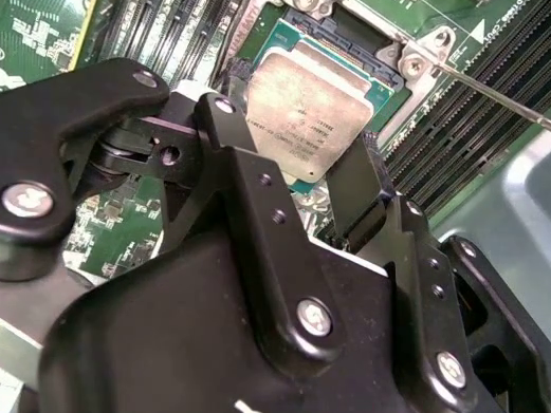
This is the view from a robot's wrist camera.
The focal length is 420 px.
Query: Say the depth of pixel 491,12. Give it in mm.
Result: The z-distance from the camera to pixel 491,12 is 143 mm.
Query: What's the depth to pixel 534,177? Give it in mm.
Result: Looking through the camera, pixel 534,177 is about 173 mm away.
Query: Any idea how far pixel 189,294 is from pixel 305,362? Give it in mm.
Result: The vector from pixel 189,294 to pixel 305,362 has a length of 21 mm.
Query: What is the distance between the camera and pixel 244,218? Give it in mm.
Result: The camera sees pixel 244,218 at a depth of 80 mm.
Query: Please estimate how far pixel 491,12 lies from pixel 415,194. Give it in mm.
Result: The Euclidean distance from pixel 491,12 to pixel 415,194 measures 80 mm.
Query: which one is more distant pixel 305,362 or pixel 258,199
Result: In terms of distance to the camera, between pixel 305,362 and pixel 258,199 the larger belongs to pixel 258,199.
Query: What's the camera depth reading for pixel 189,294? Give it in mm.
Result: The distance from the camera to pixel 189,294 is 67 mm.
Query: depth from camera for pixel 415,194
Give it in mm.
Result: In camera coordinates, pixel 415,194 has a depth of 193 mm.
